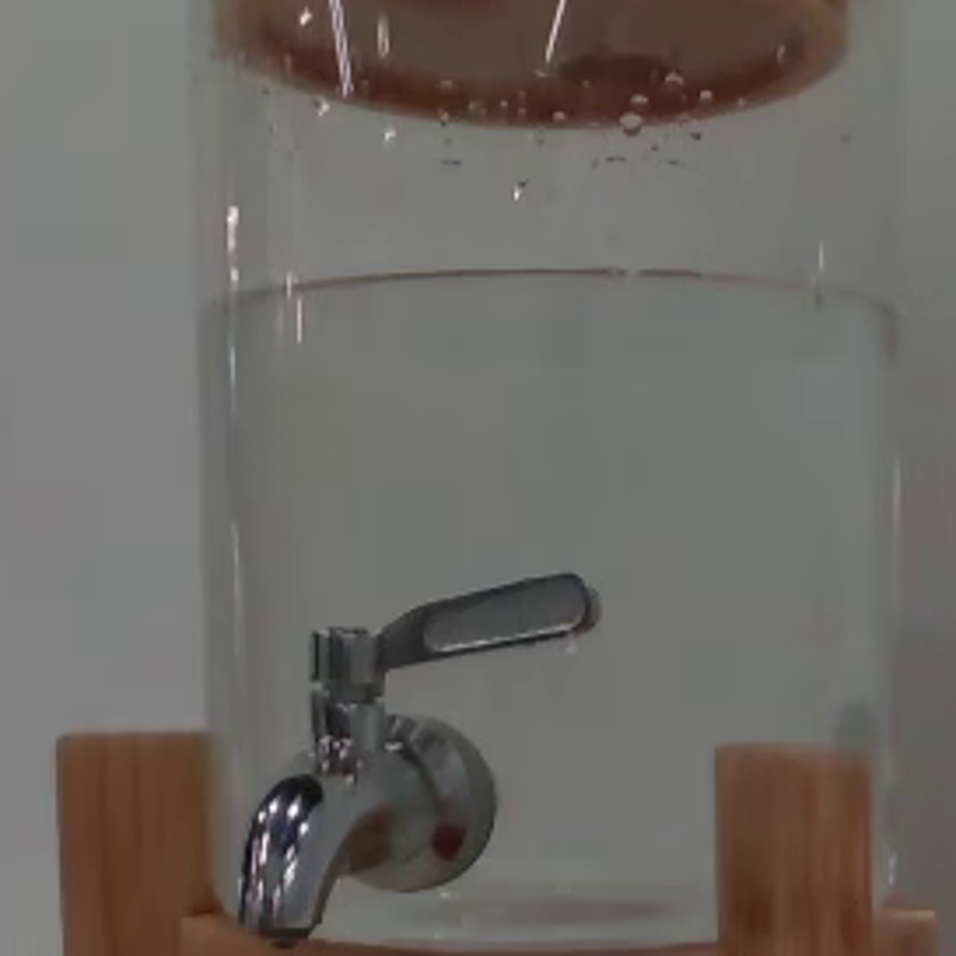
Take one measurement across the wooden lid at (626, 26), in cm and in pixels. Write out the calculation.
Physical size ≈ 12.4 cm
Edge pixels: (222, 26), (845, 26)
Size in the image = 845 - 222 = 623 px
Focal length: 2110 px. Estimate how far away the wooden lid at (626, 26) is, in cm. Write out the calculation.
Distance = focal length · physical size / size in the image = 2110 · 12.4 / 623 = 42.0 cm
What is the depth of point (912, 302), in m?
0.572
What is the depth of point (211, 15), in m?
0.427
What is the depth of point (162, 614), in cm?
77.5
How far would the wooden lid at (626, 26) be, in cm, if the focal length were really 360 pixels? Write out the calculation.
Distance = focal length · physical size / size in the image = 360 · 12.4 / 623 = 7.2 cm
